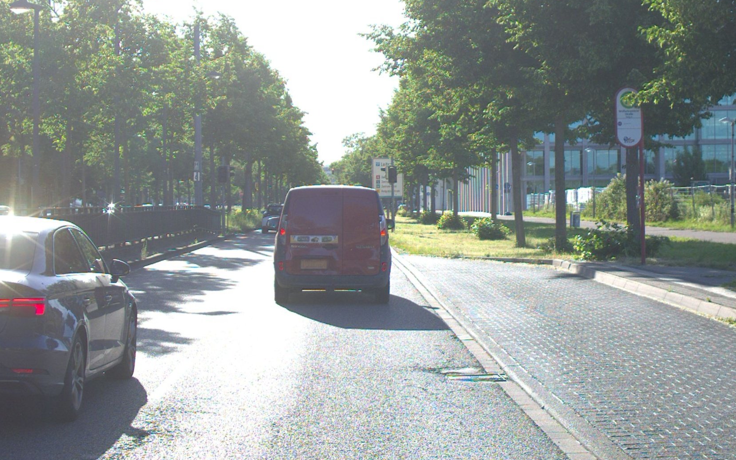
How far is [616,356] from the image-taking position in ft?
48.8

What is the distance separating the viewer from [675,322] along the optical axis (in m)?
18.1

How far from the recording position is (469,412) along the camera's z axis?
11.4 metres

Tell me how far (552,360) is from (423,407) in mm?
3222

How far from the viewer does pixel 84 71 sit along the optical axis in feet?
100

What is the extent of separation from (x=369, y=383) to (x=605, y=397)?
224 cm

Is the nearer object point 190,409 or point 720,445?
point 720,445

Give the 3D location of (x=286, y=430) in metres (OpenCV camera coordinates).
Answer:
(-0.55, 1.35, 10.34)

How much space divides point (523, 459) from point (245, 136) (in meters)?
62.5

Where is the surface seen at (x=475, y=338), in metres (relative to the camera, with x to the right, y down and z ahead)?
(1.23, 1.23, 17.48)

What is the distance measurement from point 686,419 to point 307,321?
9287 mm

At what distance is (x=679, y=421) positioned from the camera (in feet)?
34.1

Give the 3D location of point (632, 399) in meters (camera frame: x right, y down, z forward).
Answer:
(2.04, 1.30, 11.79)

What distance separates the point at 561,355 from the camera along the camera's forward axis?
49.7 ft

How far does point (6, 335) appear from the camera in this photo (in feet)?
30.1

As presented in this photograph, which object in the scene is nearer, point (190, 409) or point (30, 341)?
point (30, 341)

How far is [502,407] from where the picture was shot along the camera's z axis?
11743 mm

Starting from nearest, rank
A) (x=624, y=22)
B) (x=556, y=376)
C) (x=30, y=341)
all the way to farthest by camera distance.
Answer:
(x=30, y=341), (x=556, y=376), (x=624, y=22)

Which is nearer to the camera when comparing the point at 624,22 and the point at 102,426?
the point at 102,426

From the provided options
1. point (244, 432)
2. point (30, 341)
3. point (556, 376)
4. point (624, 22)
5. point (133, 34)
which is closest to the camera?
point (30, 341)

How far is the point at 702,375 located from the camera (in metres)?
13.1

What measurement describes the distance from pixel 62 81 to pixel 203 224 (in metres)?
20.8

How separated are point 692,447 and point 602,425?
1089mm
